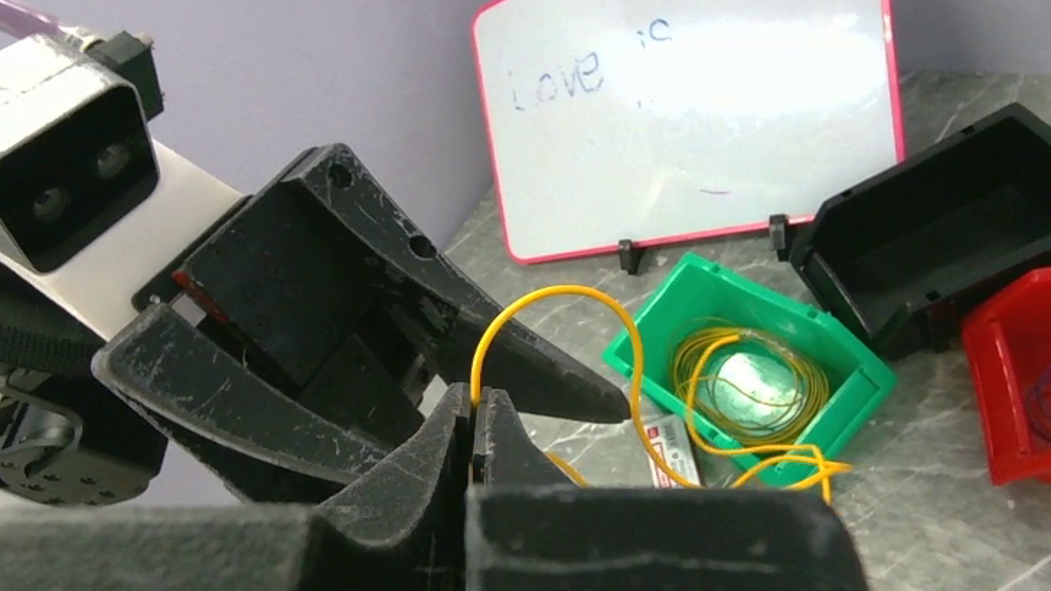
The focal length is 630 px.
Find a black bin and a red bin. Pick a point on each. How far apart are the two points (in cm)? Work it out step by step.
Black bin: at (985, 211), depth ≈ 49.4 cm
Red bin: at (1031, 333), depth ≈ 42.2 cm
Difference in the image plane ≈ 10.0 cm
Depth difference = 49.4 − 42.2 = 7.2 cm
Distance = √(difference in the image plane² + depth difference²) = √(10.0² + 7.2²) = 12.3 cm
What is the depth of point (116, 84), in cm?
14.3
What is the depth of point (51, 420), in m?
0.258
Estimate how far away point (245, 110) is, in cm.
68.1
